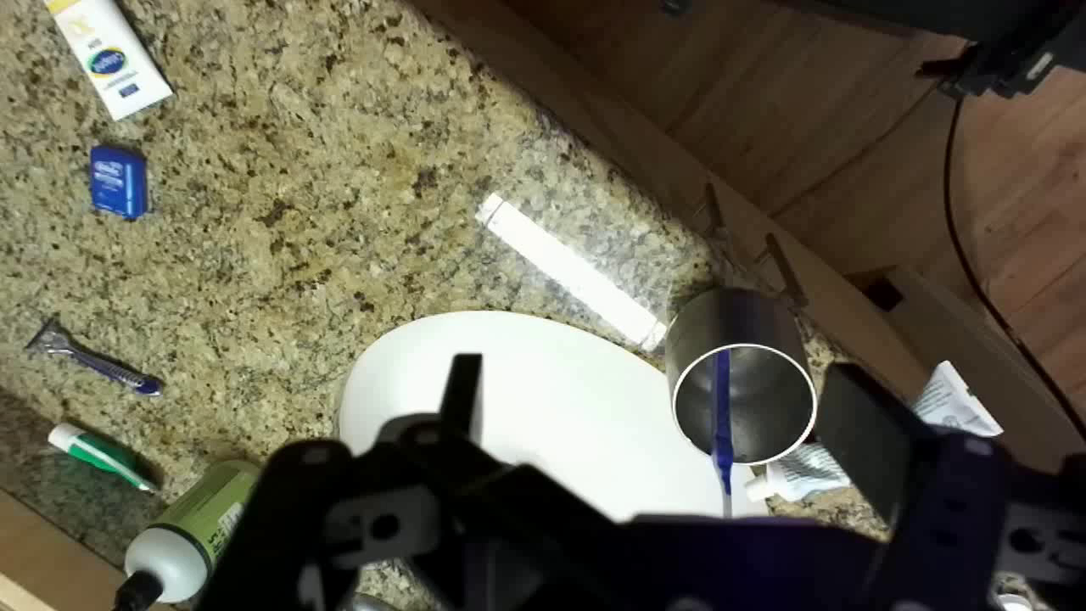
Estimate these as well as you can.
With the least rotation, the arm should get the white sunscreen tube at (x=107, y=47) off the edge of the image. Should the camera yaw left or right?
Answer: Right
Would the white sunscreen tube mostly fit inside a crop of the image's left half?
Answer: Yes
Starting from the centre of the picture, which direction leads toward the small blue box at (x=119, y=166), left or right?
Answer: Left
